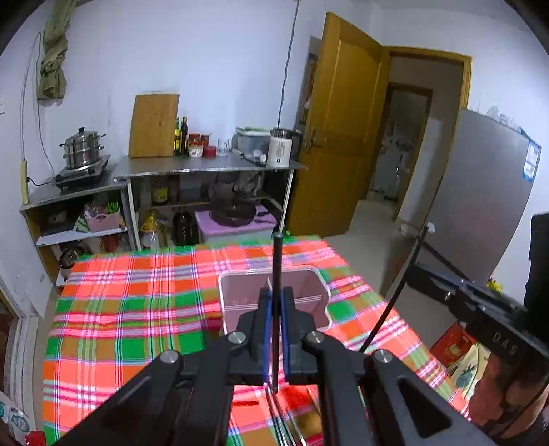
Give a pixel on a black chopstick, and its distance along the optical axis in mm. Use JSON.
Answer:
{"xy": [276, 277], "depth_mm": 110}

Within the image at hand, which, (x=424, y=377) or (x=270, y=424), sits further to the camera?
(x=424, y=377)

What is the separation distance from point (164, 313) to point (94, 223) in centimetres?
96.7

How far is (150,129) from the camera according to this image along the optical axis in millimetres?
1186

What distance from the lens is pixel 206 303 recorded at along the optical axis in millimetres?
390

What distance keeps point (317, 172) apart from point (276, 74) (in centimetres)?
85.6

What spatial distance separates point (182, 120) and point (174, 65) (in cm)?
41.9

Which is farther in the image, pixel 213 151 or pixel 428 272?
pixel 213 151

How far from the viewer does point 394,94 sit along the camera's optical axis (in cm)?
266.7

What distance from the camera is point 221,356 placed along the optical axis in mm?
67

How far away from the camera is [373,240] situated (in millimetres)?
2240

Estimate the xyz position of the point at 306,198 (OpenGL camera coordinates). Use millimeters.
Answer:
(249, 192, -1713)

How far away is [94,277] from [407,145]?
4447mm

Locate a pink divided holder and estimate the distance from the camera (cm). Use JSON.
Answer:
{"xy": [245, 289], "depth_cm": 31.0}

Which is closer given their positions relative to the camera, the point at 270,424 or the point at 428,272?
the point at 428,272

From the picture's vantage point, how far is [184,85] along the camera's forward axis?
119.1 centimetres

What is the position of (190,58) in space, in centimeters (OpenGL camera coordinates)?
(-56.3, 113.2, -110.2)

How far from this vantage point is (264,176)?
1.81 m

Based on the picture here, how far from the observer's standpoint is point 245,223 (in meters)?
1.44
